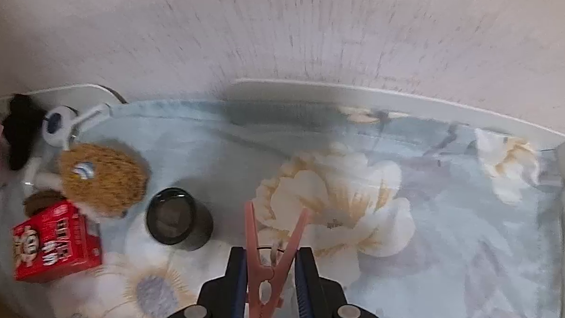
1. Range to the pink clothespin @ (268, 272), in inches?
5.0 in from the camera.
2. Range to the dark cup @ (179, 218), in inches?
7.4 in from the camera.
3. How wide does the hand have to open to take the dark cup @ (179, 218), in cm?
4.7 cm or so.
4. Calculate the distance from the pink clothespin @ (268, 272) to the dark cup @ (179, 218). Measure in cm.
It's about 8.7 cm.
